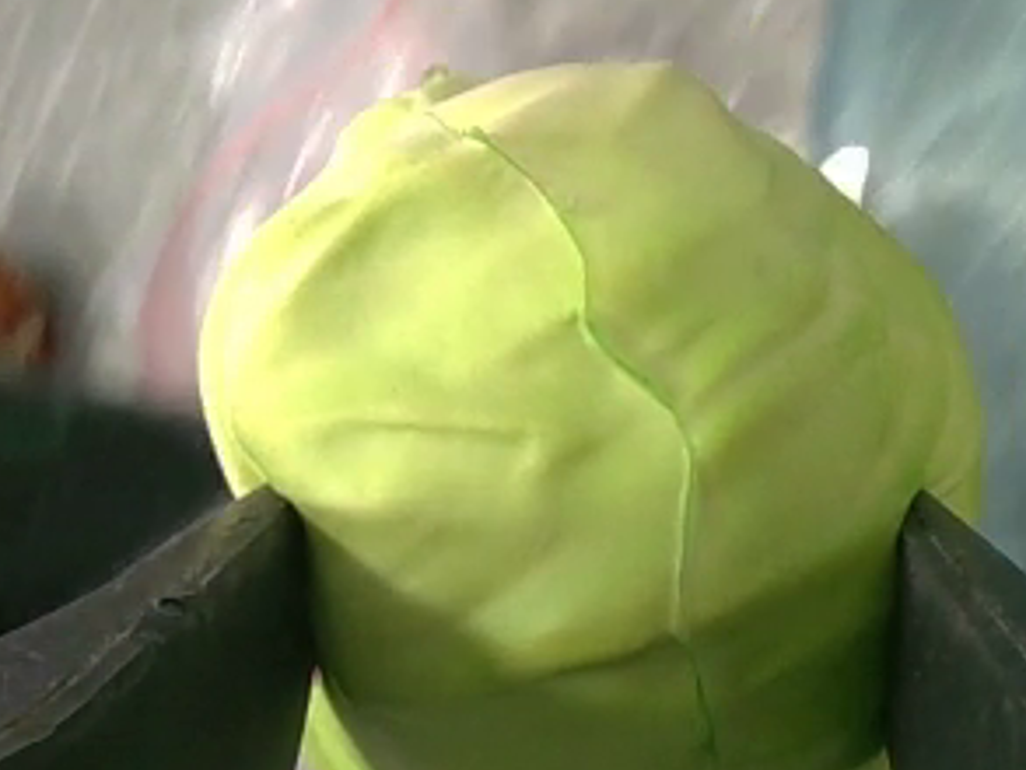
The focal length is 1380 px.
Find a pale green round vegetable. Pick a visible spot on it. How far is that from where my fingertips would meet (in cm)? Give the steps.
Where the fingertips would meet: at (593, 514), depth ≈ 14.9 cm
Pale green round vegetable: at (604, 400), depth ≈ 12.2 cm
Forward = object depth - fingertip depth = 12.2 - 14.9 = -2.7 cm
Right of the fingertips ≈ 0.2 cm
Down from the fingertips ≈ -1.3 cm
Distance = √(forward² + right² + down²) = √((-2.7)² + 0.2² + (-1.3)²) = 3.0 cm
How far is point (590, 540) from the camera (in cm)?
12.3
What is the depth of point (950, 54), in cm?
36.8
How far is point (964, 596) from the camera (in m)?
0.109
